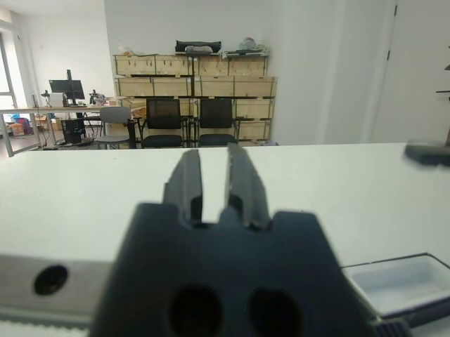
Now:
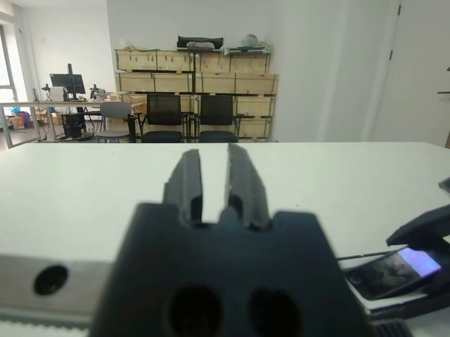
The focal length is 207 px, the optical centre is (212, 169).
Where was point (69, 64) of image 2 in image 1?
[68, 70]
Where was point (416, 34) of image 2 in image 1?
[413, 34]
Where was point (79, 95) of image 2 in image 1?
[79, 101]
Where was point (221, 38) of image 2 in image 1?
[219, 42]
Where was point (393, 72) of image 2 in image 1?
[391, 73]
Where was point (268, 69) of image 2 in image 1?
[267, 71]
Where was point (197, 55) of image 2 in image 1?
[195, 59]
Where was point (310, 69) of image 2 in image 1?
[308, 71]
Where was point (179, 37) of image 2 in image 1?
[177, 41]
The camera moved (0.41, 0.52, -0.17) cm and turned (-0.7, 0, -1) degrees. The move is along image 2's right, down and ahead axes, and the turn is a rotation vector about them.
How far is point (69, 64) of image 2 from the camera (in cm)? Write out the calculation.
In image 1: (68, 70)
Lens distortion: small
Without the rotation = (68, 70) rotated by (0.7, 0, 1) degrees = (69, 64)
Disparity in x = 69 − 69 = 0 px, too small to triangulate
Depth by eye ≈ 349.2 cm
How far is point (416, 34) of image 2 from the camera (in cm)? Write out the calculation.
In image 1: (413, 34)
Lens distortion: too large to triangulate
Depth by eye ≈ 194.5 cm
